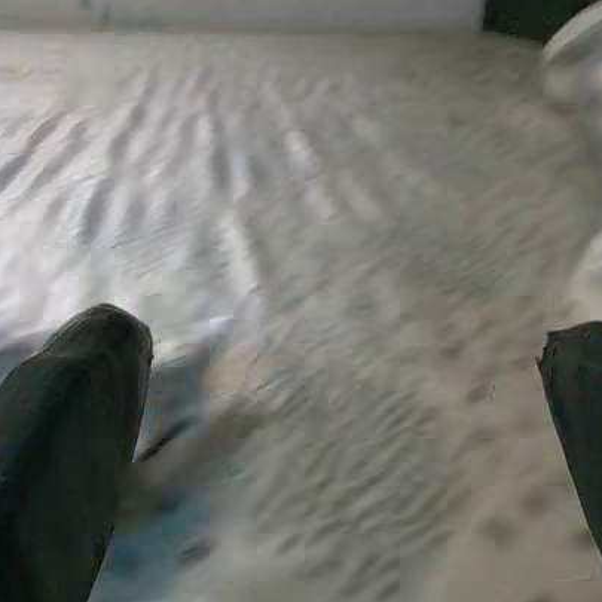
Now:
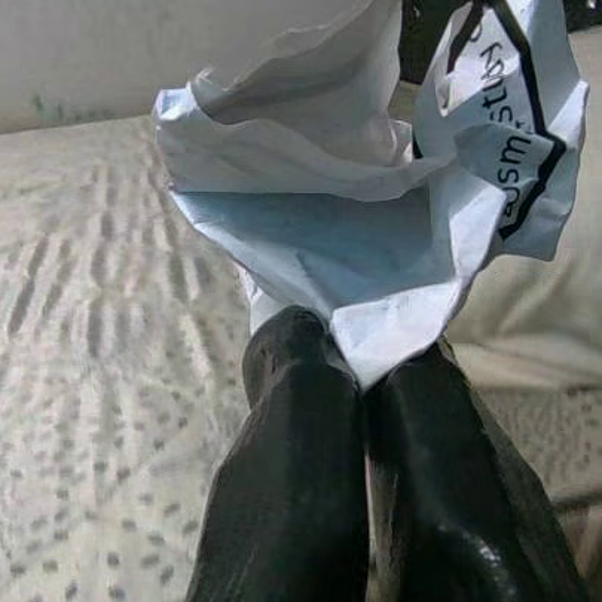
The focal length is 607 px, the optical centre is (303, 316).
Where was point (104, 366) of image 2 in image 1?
[99, 256]
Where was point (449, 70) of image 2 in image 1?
moved
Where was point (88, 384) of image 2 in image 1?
[68, 276]
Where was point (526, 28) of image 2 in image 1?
moved
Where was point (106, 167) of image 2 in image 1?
[149, 67]
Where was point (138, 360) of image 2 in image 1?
[152, 255]
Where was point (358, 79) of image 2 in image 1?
moved
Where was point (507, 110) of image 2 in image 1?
moved
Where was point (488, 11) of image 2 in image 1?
moved
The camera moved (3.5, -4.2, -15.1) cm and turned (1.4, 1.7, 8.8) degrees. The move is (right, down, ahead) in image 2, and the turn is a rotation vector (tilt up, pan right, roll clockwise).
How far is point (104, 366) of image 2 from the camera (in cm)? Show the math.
Same point in image 1: (99, 256)
Lens distortion: small
With the camera's turn undone = (99, 256) rotated by (-1.4, -1.7, -8.8) degrees = (73, 304)
Disparity in y = 304 - 366 = -62 px
Pixels from centre = 304 - 316 = -12 px
Depth = (focal length · move down - pixels from centre · move ahead) / disparity = (607 · (-4.2) - (-12) · (-15.1)) / (-62) = (-2549.4 - 181.2) / (-62) = -2730.6 / (-62) = 44.0 cm
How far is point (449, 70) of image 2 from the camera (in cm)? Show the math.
Same point in image 1: it moved, so can't triangulate
Depth by eye ≈ 9.9 cm
